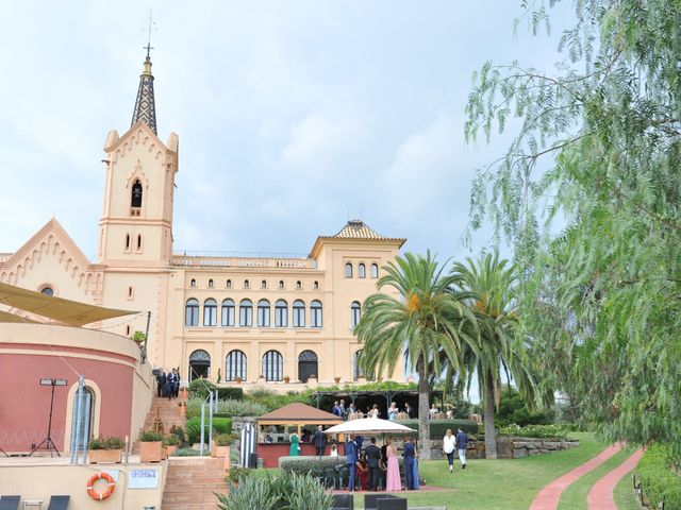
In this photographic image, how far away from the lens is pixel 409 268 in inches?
1125

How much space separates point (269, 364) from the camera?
48.7 metres

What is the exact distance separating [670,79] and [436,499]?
42.4 ft

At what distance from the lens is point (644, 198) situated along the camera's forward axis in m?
6.24

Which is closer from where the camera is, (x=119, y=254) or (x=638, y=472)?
(x=638, y=472)

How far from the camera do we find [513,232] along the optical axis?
25.5 feet

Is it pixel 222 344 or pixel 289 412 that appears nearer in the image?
pixel 289 412

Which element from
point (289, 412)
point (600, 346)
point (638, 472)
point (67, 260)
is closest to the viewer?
point (600, 346)

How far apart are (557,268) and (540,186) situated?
86cm

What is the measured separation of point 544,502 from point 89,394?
527 inches

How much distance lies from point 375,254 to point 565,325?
137ft

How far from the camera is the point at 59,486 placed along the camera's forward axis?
51.5 ft

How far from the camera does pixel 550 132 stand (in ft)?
24.8

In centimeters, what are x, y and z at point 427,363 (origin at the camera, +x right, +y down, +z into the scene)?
(320, 402, 2744)

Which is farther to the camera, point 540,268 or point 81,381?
point 81,381

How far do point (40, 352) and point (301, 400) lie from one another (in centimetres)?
1997

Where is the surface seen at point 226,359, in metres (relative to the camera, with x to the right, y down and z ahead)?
(-7.40, 6.78, 48.12)

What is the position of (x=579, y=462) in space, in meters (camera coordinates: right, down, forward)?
(8.62, 7.50, 26.84)

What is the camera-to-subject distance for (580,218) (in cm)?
698

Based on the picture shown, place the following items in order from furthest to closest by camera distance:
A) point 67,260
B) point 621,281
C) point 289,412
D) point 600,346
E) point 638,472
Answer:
point 67,260 > point 289,412 > point 638,472 > point 600,346 > point 621,281

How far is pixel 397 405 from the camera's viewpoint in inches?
1649

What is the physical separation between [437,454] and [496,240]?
71.5ft

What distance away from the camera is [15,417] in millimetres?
21328
